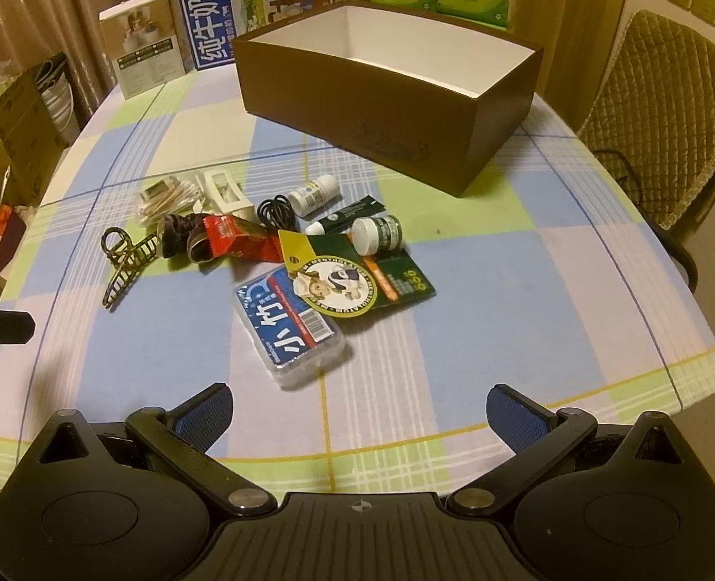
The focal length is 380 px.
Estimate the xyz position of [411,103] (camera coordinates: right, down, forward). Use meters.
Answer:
(0.051, -0.178, 0.334)

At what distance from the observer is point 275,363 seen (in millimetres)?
251

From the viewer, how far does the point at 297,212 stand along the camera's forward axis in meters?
0.368

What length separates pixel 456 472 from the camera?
0.231 meters

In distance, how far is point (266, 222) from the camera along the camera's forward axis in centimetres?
35.2

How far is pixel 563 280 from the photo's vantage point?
0.320 m

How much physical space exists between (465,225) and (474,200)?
0.135 ft

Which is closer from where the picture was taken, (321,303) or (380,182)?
(321,303)

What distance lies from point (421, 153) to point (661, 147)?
0.709 meters

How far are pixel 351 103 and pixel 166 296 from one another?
0.892 ft

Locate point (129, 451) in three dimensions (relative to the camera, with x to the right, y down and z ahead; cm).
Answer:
(-5.4, 3.8, 7.3)

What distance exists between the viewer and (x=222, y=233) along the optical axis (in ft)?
1.035

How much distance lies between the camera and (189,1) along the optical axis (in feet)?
1.639

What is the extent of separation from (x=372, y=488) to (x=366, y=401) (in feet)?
0.207

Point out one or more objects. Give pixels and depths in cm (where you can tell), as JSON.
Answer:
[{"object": "clear floss-pick case", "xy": [292, 335]}, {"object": "green card", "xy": [362, 278], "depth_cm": 30.8}]

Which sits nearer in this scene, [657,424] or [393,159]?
[657,424]

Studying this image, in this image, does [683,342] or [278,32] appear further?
[278,32]

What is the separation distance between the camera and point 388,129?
37.8cm
